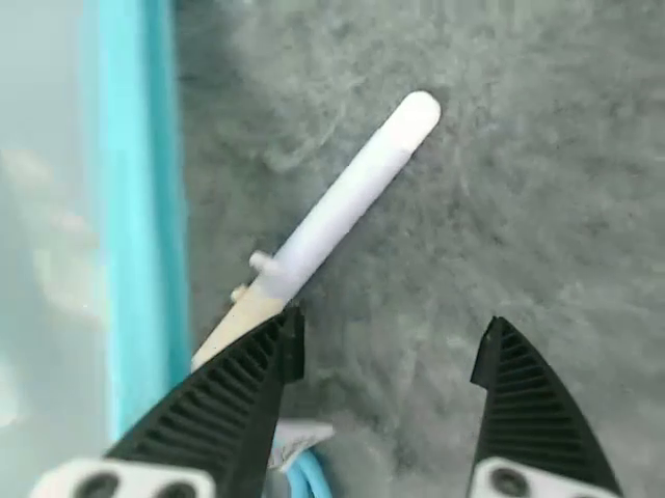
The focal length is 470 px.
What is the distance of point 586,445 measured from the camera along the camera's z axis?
0.277 ft

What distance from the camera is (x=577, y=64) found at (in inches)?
5.18

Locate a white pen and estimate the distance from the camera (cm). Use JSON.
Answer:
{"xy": [343, 208], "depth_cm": 13.5}

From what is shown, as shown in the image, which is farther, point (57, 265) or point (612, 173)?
point (57, 265)

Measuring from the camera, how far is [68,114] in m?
0.150

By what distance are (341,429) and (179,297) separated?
0.239ft

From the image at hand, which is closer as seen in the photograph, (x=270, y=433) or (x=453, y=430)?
(x=270, y=433)

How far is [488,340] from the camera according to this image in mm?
115

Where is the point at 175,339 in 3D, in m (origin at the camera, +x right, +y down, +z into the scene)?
(-0.038, 0.020, 0.105)

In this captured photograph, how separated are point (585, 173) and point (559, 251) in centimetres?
2.3

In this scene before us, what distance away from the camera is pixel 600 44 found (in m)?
0.130

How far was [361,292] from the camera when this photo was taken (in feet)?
0.476

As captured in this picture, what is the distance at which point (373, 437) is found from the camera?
0.150m

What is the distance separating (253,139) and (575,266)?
0.103 m

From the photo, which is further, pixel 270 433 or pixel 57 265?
pixel 57 265

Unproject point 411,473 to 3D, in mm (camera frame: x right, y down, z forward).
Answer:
(22, 71, 150)

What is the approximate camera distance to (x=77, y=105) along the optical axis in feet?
0.490
